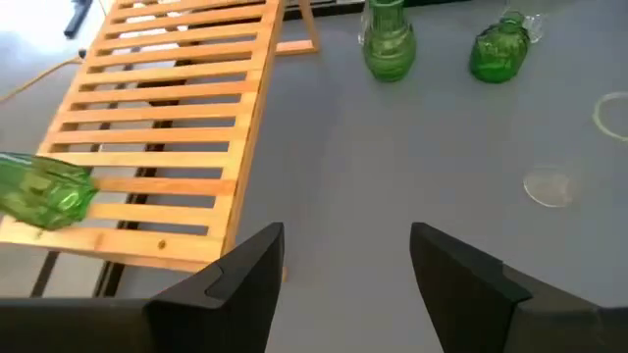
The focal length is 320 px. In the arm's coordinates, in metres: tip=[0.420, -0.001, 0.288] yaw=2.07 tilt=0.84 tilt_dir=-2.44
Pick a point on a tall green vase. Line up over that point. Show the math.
Tall green vase: pixel (49, 190)
Going straight down, the gripper lands at: (382, 307)
Offset right in the picture: about -0.273 m
Offset up in the picture: about 0.084 m
Picture right, in the arm's axes = (cos(yaw), sin(yaw)) = (cos(2.07), sin(2.07)) = (-0.479, 0.878)
Picture up, in the arm's axes = (-sin(yaw), cos(yaw)) = (-0.878, -0.479)
Move = offset right * picture right + offset up * picture up = -0.273 * (-0.479, 0.878) + 0.084 * (-0.878, -0.479) = (0.057, -0.280) m
Goal = tip + move = (0.420, -0.001) + (0.057, -0.280) = (0.477, -0.281) m
Distance to move = sqrt(0.057^2 + (-0.280)^2) = 0.286 m
Lined up to begin with (within 0.02 m)? 0.286 >= 0.02, so no
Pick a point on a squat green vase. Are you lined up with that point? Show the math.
Squat green vase: pixel (389, 48)
Going straight down, the gripper lands at: (382, 307)
Offset right in the picture: about 0.041 m
Offset up in the picture: about 0.313 m
Picture right, in the arm's axes = (cos(yaw), sin(yaw)) = (cos(2.07), sin(2.07)) = (-0.479, 0.878)
Picture up, in the arm's axes = (-sin(yaw), cos(yaw)) = (-0.878, -0.479)
Move = offset right * picture right + offset up * picture up = 0.041 * (-0.479, 0.878) + 0.313 * (-0.878, -0.479) = (-0.294, -0.114) m
Goal = tip + move = (0.420, -0.001) + (-0.294, -0.114) = (0.126, -0.115) m
Distance to move = sqrt((-0.294)^2 + (-0.114)^2) = 0.315 m
Lined up (within 0.02 m)? 0.315 >= 0.02, so no
